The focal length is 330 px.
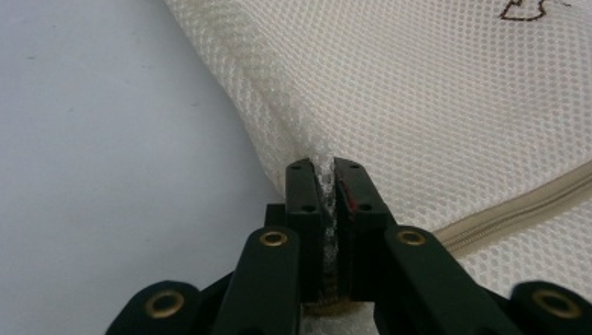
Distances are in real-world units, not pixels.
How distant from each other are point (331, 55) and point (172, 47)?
0.080m

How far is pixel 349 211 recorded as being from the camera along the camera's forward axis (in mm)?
82

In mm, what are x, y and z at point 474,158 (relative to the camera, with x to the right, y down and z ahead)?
(78, -4, 145)

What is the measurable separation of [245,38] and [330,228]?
3.66 inches

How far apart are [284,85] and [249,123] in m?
0.021

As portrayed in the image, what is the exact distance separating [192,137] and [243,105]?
0.027 metres

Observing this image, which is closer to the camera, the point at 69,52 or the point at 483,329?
the point at 483,329

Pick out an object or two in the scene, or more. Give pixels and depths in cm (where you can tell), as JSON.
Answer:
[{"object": "mesh bag", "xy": [440, 85]}, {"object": "zipper", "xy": [532, 203], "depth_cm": 13.1}]

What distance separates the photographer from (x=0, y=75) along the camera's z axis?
0.145 metres

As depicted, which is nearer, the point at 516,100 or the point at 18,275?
the point at 18,275

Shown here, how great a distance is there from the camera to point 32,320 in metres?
0.103

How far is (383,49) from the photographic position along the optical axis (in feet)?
0.578

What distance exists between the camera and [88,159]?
0.130 meters

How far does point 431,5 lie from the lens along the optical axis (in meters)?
0.191

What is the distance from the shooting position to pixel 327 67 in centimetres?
16.6

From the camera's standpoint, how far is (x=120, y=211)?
0.122m

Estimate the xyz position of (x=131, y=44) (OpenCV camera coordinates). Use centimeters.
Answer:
(-8.1, -6.1, 16.0)

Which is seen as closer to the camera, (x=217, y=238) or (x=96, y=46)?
(x=217, y=238)
